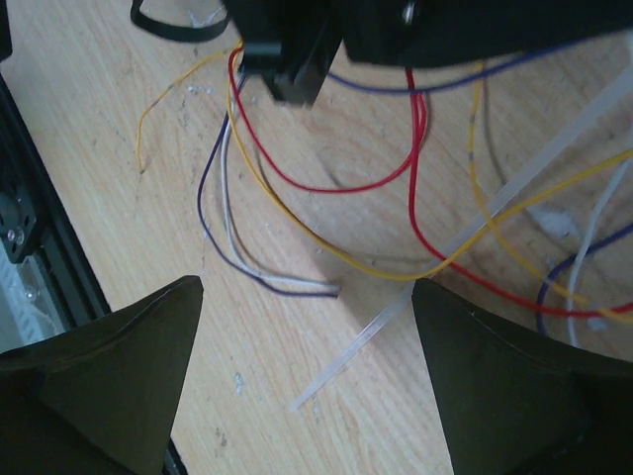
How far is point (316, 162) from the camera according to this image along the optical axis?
178 millimetres

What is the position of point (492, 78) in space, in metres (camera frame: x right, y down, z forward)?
(0.062, -0.057, 0.137)

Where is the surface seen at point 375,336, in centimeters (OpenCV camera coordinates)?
(2.4, 4.2, 16.7)

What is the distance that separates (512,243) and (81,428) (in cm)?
13.5

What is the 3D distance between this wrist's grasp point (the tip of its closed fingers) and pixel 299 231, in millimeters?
42

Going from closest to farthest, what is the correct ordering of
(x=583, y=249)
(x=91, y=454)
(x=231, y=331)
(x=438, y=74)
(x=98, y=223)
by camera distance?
(x=91, y=454), (x=583, y=249), (x=438, y=74), (x=231, y=331), (x=98, y=223)

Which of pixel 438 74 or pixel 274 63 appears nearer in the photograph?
pixel 274 63

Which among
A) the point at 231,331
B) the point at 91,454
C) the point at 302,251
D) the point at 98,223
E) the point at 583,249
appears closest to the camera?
the point at 91,454

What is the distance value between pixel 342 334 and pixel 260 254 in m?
0.058

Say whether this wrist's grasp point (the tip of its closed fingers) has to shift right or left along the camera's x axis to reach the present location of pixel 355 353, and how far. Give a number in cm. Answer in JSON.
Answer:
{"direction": "right", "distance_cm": 2.2}

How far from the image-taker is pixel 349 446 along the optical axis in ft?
0.579

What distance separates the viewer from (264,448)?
204 millimetres

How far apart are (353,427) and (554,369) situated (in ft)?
0.420

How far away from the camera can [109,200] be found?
269 millimetres

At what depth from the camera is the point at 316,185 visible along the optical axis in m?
0.178

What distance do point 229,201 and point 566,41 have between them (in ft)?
0.534

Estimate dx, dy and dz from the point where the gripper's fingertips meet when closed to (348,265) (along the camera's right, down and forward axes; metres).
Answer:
(0.019, -0.007, 0.023)

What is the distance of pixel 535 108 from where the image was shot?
130 mm

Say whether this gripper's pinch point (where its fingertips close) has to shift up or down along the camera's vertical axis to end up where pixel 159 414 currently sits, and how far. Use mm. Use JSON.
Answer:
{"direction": "down", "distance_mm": 31}

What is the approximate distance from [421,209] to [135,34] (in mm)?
216

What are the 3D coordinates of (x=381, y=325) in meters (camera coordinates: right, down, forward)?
(0.027, 0.036, 0.165)

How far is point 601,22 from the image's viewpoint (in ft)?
0.252

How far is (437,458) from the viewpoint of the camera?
15.5 cm

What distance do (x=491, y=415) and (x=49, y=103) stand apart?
36.7 cm

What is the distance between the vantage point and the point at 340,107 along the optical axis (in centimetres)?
16.9

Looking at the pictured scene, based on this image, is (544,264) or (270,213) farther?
(270,213)
